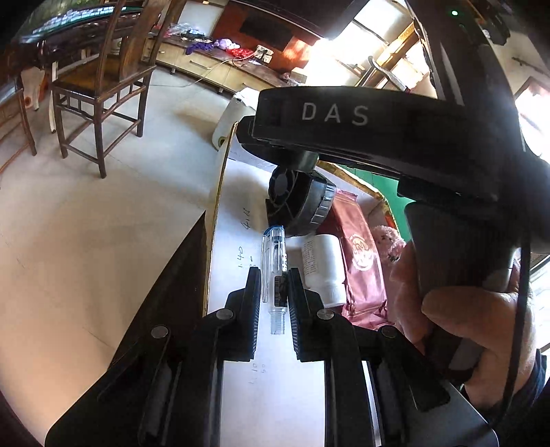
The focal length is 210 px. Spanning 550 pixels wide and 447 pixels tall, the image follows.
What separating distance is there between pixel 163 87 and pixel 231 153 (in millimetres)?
1865

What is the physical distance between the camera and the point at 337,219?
203 mm

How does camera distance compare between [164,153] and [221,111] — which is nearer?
[164,153]

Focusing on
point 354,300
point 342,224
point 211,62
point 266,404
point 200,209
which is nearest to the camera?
point 266,404

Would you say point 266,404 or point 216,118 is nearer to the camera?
point 266,404

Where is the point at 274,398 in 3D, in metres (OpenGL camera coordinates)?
(0.001, -0.128, -0.118)

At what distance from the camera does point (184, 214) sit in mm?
963

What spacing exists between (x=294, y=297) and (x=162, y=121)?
152.3cm

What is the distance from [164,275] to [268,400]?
11.8 cm

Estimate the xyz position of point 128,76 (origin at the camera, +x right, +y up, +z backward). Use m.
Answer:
(-0.615, 0.634, -0.580)

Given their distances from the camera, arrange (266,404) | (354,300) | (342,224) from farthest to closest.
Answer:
(342,224) > (354,300) > (266,404)

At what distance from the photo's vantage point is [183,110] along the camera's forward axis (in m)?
1.329

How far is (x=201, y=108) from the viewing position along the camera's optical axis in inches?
56.76

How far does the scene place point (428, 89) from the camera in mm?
1306

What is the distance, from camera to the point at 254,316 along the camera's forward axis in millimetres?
80

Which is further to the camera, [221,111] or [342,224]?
[221,111]

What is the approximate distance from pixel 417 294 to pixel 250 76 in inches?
75.47

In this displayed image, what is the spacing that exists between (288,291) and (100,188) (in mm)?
1117

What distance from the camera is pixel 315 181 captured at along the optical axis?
15.3 cm

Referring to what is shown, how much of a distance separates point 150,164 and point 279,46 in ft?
5.479

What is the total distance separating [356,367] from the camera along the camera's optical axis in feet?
0.169

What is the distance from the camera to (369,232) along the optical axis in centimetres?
22.5

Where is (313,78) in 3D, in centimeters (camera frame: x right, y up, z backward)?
(40.5, 145.1, -172.0)
